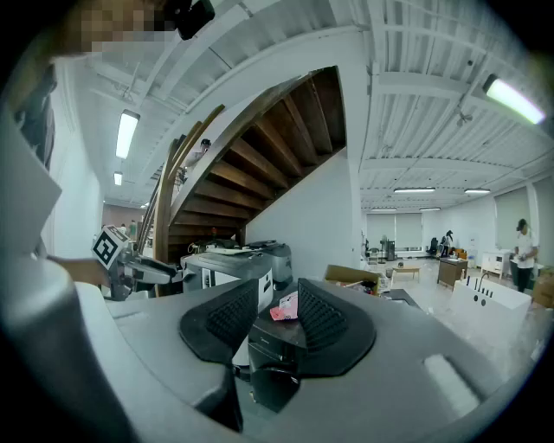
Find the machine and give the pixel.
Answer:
(267, 347)

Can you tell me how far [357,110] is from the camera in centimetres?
86.2

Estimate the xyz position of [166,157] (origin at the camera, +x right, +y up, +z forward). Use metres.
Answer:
(-1.384, 0.756, 1.264)

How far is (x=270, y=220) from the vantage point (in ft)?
6.74

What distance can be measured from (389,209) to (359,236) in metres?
3.30

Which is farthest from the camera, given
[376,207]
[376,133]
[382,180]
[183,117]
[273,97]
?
[376,207]

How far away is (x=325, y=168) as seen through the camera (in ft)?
5.69

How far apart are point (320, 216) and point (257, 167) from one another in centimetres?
104.2

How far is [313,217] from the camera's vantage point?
176.5 centimetres

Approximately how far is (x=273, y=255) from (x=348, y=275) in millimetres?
829

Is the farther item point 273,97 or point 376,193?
point 376,193

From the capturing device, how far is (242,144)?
3.413 ft

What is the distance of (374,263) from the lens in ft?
13.30

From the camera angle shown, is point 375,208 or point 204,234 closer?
point 204,234

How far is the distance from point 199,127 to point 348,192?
73.96 inches

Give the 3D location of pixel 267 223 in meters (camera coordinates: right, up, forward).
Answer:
(-0.145, -0.103, 2.071)

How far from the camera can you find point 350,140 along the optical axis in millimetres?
1294

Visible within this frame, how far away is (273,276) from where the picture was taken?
1415mm
